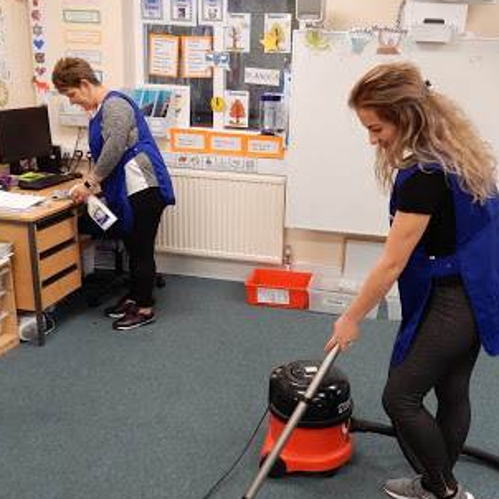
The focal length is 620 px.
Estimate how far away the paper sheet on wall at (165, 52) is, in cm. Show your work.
Edges: (163, 32), (163, 77)
Real span ≈ 27.5 cm
Span in pixels = 77 − 32 = 45 px
Distance = focal length × real span ÷ span in pixels = 620 × 27.5 ÷ 45 = 378.9 cm
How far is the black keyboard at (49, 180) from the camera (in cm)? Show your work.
Edges: (18, 187), (81, 173)
Real span ≈ 34.6 cm
Span in pixels = √((81 − 18)² + (187 − 173)²) = 65 px
Distance = focal length × real span ÷ span in pixels = 620 × 34.6 ÷ 65 = 330.0 cm
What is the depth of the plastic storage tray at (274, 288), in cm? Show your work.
Edges: (244, 284), (308, 290)
Real span ≈ 37.4 cm
Span in pixels = √((308 − 244)² + (290 − 284)²) = 64 px
Distance = focal length × real span ÷ span in pixels = 620 × 37.4 ÷ 64 = 362.3 cm
